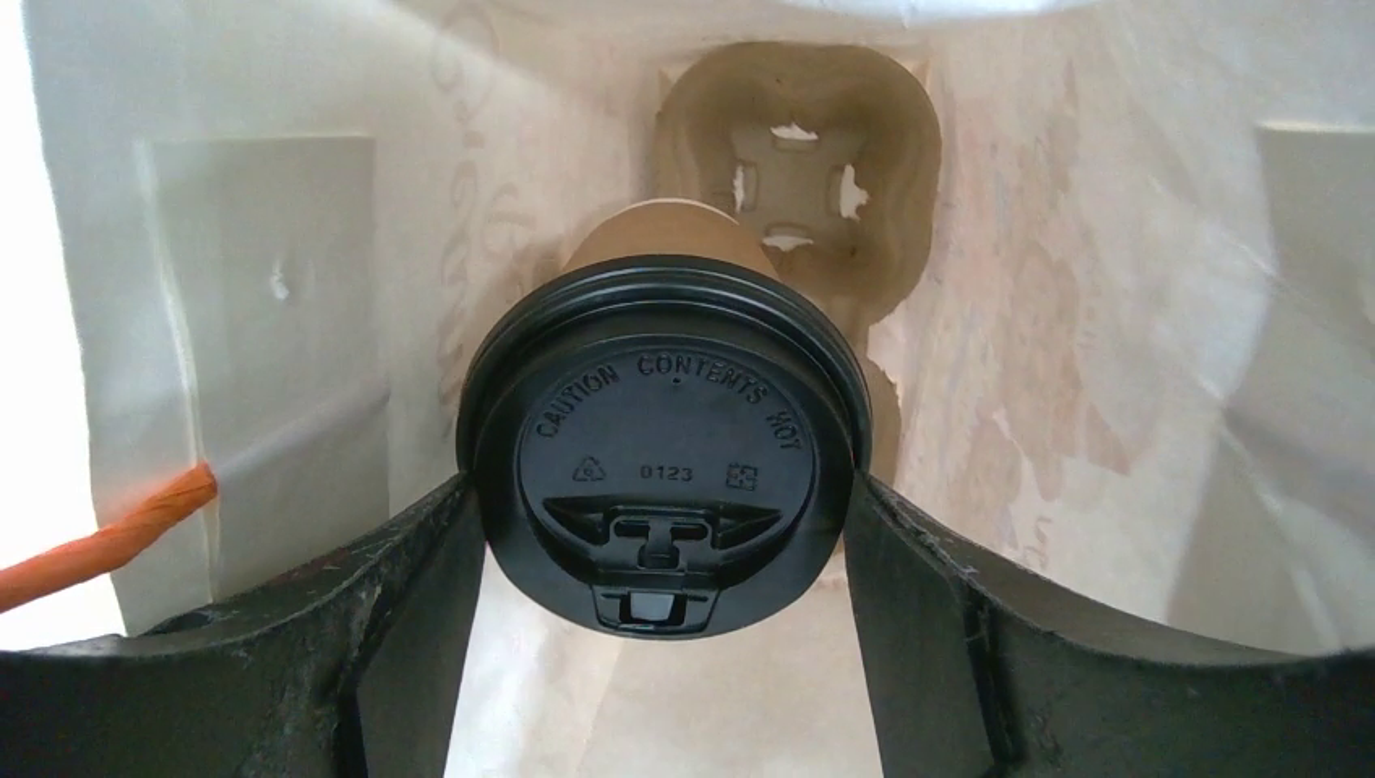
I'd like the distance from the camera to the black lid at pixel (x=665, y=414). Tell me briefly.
The black lid at pixel (x=665, y=414) lies at roughly 0.133 m from the camera.

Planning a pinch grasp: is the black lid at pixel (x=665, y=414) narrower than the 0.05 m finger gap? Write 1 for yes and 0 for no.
0

